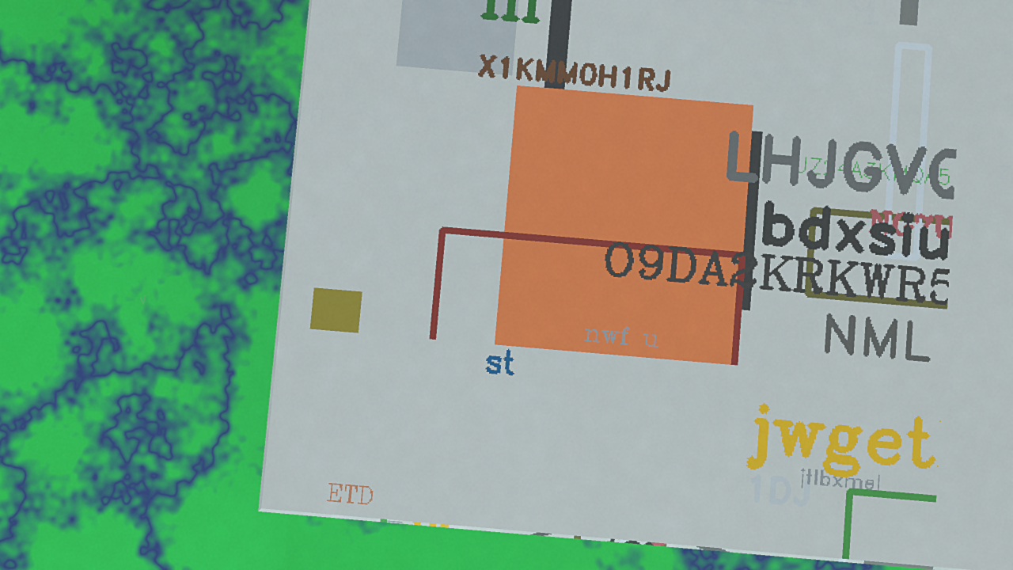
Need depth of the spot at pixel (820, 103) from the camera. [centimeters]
42.6 centimeters
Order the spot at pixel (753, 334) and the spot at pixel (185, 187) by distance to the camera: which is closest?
the spot at pixel (753, 334)
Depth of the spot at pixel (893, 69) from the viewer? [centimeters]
42.7 centimeters
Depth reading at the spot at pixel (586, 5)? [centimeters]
42.9 centimeters
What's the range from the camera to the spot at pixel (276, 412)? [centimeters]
41.8 centimeters
